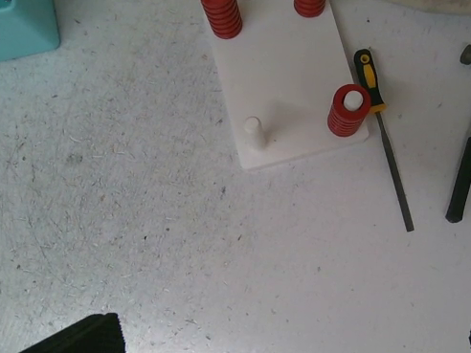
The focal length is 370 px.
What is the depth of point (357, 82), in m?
0.358
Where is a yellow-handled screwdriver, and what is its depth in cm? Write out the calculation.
Pixel: (363, 57)
Edge pixels: (360, 49), (411, 231)
Size in pixels = √((411 - 360)² + (231 - 49)²) = 189 px
True size ≈ 17.6 cm
Depth = focal length × true size / size in pixels = 370 × 17.6 / 189 = 34.5 cm
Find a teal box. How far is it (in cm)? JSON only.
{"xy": [20, 28], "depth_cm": 32.4}
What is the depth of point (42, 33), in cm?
34.0
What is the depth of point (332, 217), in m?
0.343
